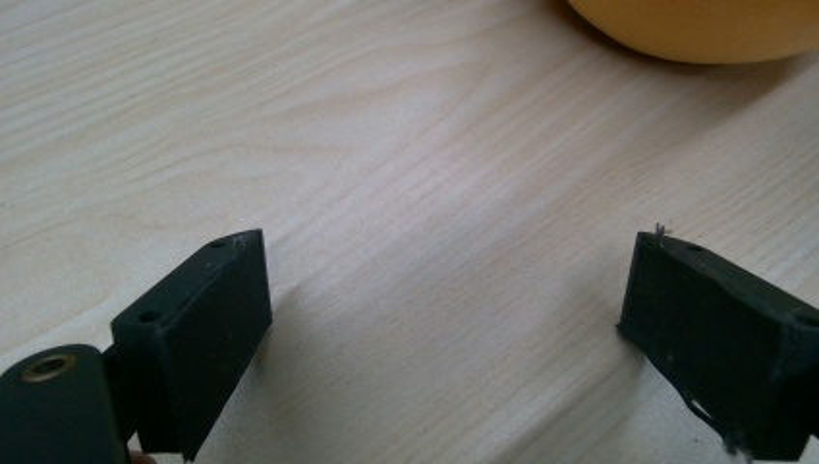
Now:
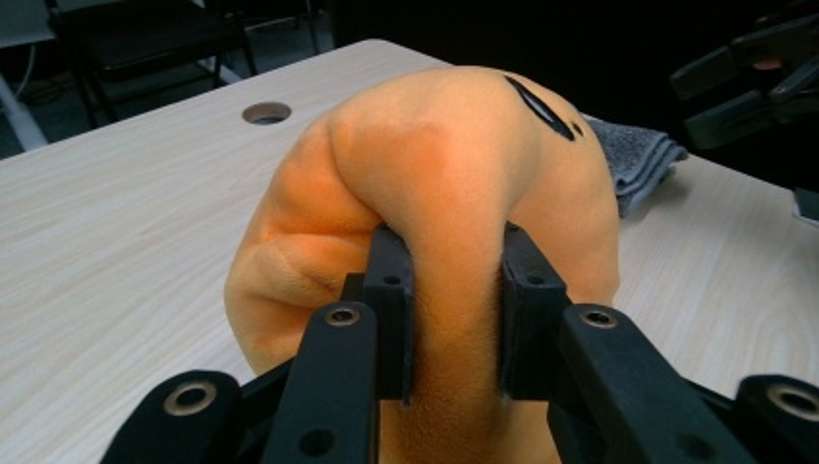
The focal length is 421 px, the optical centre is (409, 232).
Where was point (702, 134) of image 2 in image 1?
out of view
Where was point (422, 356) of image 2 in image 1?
moved
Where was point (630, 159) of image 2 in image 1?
out of view
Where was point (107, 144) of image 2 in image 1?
out of view
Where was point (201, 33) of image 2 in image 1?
out of view
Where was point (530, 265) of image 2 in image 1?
on the gripper
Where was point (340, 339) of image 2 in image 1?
on the gripper
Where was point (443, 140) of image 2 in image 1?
out of view
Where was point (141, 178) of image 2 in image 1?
out of view
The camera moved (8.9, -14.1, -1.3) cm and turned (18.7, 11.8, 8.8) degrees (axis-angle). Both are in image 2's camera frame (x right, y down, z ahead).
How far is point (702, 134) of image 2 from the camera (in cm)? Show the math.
Same point in image 1: out of view, so can't triangulate
Depth by eye: about 26.8 cm
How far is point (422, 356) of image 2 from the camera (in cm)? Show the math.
Same point in image 1: it moved, so can't triangulate
Depth by eye: about 8.5 cm
